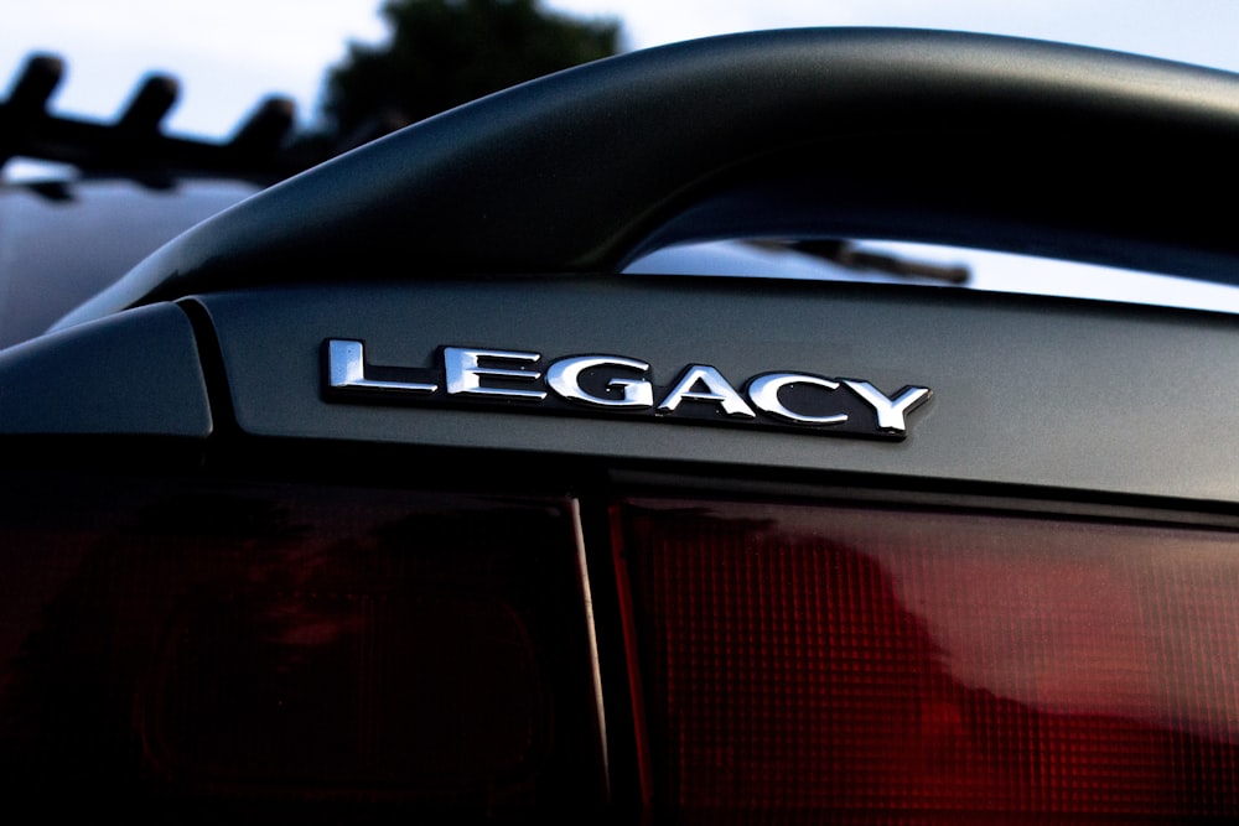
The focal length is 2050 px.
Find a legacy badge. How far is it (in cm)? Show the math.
Location: (621, 388)
Endpoints: (323, 363), (923, 403)
Size in pixels = sqrt((923 - 323)**2 + (403 - 363)**2) = 601 px
True size ~ 16.0 cm
Distance from the camera = focal length * true size / size in pixels = 2050 * 16.0 / 601 = 54.6 cm
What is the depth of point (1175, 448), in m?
0.57
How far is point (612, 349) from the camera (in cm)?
55.2
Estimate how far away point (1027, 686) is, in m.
0.54
